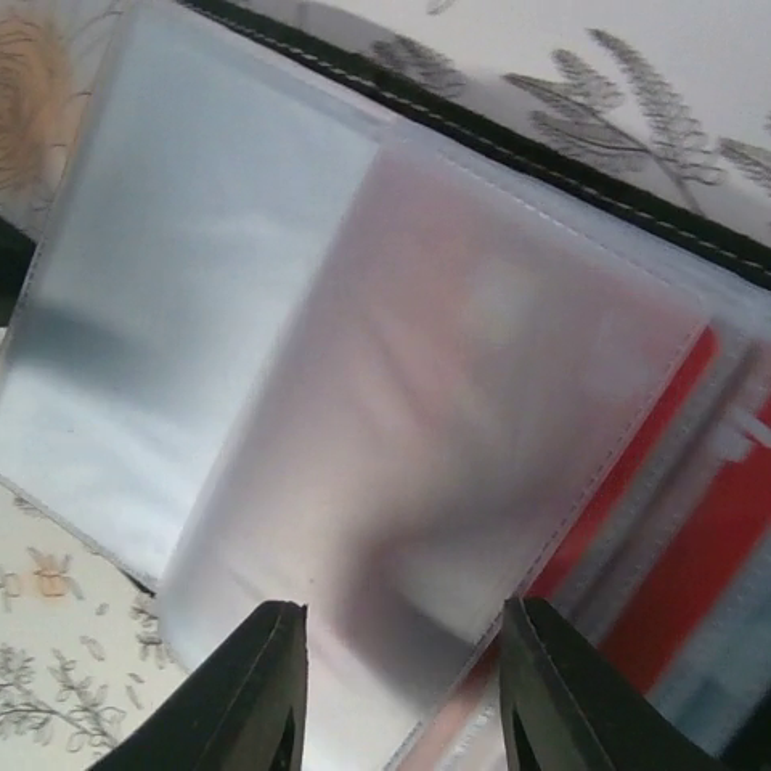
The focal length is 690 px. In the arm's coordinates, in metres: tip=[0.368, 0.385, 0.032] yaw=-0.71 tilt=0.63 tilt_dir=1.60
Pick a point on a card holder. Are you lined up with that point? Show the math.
Card holder: at (387, 354)
Going straight down, the gripper lands at: (420, 631)
Error right in the picture ≈ -0.005 m
Error up in the picture ≈ 0.039 m
Picture right, in the arm's axes = (cos(yaw), sin(yaw)) = (cos(-0.71), sin(-0.71)) = (0.758, -0.652)
Picture up, in the arm's axes = (-sin(yaw), cos(yaw)) = (0.652, 0.758)
Move = error right × picture right + error up × picture up = -0.005 × (0.758, -0.652) + 0.039 × (0.652, 0.758) = (0.022, 0.033) m
Goal = tip + move = (0.368, 0.385) + (0.022, 0.033) = (0.390, 0.418) m
Length of the move = √(0.022² + 0.033²) = 0.040 m
Lined up (within 0.02 m)? 0.040 ≥ 0.02, so no
